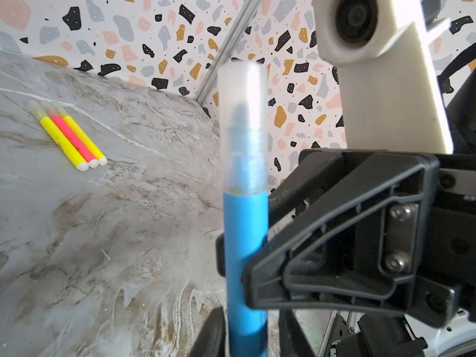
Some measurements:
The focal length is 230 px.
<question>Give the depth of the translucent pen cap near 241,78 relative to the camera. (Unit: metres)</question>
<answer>I'd say 0.066m.</answer>
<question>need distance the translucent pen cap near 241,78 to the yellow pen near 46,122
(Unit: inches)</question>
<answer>~16.7in</answer>
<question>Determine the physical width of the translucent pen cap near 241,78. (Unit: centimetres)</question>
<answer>That'd be about 1.4cm.</answer>
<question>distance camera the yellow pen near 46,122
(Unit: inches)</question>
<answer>Somewhere near 13.7in.</answer>
